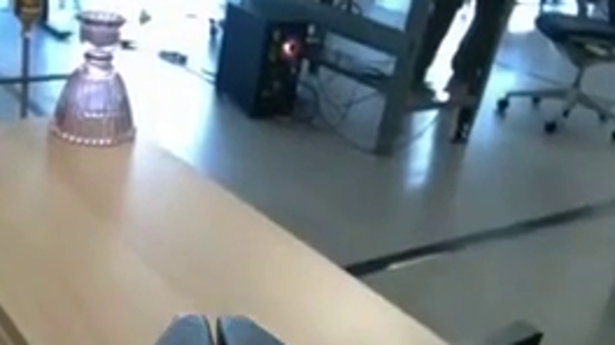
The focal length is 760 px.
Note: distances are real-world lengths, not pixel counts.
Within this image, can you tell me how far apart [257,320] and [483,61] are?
11.896ft

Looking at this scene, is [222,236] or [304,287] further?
[222,236]

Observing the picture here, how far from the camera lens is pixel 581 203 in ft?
11.54

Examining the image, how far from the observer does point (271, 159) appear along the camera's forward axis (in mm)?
3363

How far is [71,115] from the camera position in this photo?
0.57 metres

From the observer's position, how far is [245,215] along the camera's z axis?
1.633 ft

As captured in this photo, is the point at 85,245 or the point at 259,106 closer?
the point at 85,245

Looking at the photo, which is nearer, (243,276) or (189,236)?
(243,276)

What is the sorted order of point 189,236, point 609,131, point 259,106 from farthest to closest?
point 609,131
point 259,106
point 189,236

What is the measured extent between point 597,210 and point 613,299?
0.80m

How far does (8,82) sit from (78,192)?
3.35 metres

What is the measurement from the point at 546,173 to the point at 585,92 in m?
1.19

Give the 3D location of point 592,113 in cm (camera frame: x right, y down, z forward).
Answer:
(161.2, -33.1, 483.3)

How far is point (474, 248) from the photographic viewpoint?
9.534 ft

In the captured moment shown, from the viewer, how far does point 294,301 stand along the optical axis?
40.9 centimetres

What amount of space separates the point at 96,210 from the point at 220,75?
3577 mm

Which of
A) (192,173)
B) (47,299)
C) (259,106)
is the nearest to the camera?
(47,299)

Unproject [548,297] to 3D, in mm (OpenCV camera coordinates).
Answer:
(773, 417, 2669)

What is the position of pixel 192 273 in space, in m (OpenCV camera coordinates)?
(-0.065, 0.056, 0.416)

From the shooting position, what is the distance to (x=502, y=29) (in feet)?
12.61

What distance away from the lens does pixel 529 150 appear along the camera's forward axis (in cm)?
409.4

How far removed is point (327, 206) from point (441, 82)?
3.951 feet

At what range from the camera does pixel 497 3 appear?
3.78 metres
